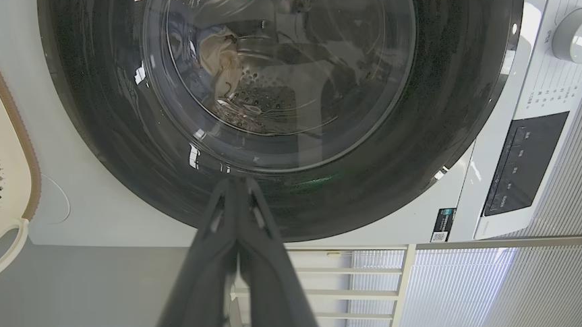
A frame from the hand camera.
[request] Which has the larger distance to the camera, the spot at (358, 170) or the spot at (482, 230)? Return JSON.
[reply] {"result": "spot at (482, 230)"}
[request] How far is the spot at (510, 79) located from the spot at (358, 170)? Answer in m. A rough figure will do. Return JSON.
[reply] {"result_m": 0.18}
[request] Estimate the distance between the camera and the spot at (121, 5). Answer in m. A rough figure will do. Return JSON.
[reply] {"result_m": 0.28}
